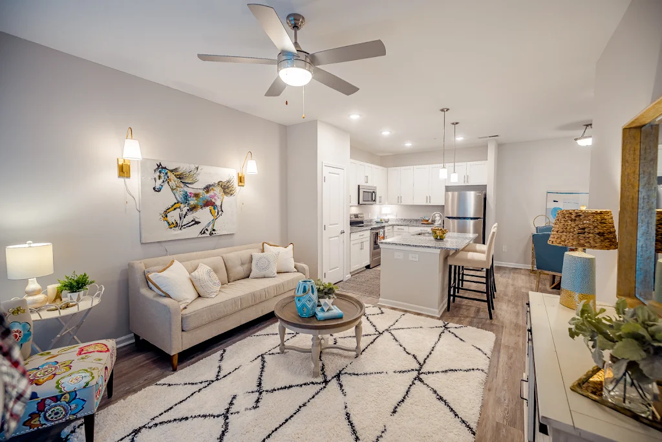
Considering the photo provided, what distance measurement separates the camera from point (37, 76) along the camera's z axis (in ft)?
7.57

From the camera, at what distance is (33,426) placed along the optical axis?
1.49 m

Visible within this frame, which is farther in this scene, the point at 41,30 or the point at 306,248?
the point at 306,248

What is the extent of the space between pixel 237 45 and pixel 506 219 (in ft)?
19.5

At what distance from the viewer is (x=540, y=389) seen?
960 millimetres

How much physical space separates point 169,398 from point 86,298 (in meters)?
1.13

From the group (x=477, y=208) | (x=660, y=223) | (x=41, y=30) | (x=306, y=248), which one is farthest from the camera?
(x=477, y=208)

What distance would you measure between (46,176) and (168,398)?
2065 mm

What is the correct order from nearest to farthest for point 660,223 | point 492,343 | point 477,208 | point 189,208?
point 660,223 < point 492,343 < point 189,208 < point 477,208

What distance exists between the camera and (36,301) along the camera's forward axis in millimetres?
2088

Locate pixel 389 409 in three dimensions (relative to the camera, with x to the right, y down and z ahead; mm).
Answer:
(399, 1282, 1935)

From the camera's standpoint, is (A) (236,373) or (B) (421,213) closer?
(A) (236,373)

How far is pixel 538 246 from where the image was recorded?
4.32 metres

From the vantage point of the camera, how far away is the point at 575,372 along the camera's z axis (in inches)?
41.3

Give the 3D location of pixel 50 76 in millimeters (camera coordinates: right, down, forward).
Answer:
(-2346, -1204, 2371)

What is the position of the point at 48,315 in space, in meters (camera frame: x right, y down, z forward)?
(-2.03, 0.68, 2.04)

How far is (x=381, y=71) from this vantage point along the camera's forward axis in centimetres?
274

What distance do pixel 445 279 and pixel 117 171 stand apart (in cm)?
392

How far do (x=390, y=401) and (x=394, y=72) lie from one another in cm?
282

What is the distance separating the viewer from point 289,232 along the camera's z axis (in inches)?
187

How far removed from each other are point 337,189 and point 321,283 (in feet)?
8.66

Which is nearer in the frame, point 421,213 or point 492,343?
point 492,343

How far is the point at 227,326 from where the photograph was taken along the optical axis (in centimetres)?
282
